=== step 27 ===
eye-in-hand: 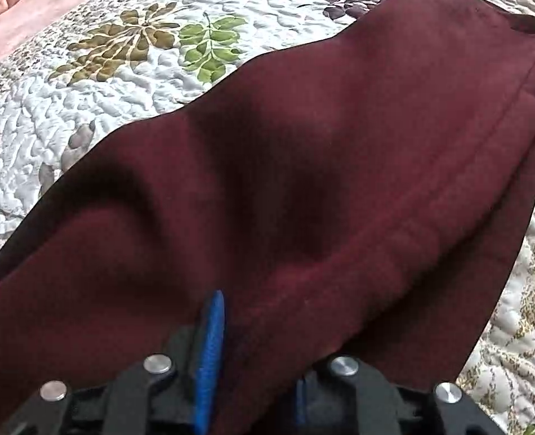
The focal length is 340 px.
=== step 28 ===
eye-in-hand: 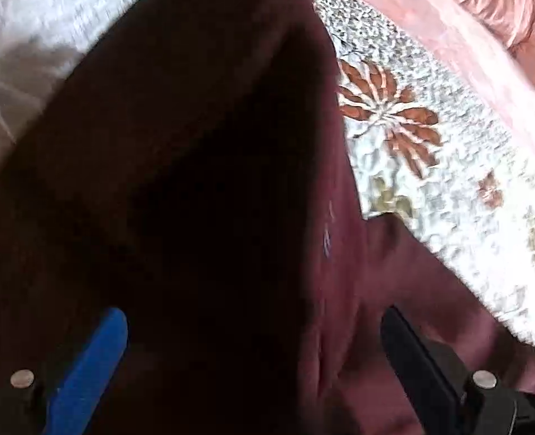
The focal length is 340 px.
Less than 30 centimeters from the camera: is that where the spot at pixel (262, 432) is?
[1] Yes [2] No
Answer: 1
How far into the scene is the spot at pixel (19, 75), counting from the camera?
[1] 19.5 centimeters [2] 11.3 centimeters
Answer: 1
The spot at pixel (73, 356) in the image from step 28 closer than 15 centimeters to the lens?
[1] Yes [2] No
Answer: 1
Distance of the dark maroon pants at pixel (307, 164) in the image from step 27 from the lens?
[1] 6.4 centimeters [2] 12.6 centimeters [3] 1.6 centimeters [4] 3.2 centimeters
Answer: 2
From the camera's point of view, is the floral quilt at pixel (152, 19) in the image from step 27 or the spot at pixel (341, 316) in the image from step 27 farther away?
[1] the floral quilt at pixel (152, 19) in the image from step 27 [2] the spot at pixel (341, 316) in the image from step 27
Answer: 1
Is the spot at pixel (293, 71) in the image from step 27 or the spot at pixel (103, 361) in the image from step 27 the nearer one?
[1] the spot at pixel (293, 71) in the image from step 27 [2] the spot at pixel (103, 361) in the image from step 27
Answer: 2
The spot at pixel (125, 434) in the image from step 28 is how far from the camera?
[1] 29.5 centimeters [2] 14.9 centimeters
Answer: 2
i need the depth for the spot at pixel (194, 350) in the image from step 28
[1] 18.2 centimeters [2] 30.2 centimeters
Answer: 1
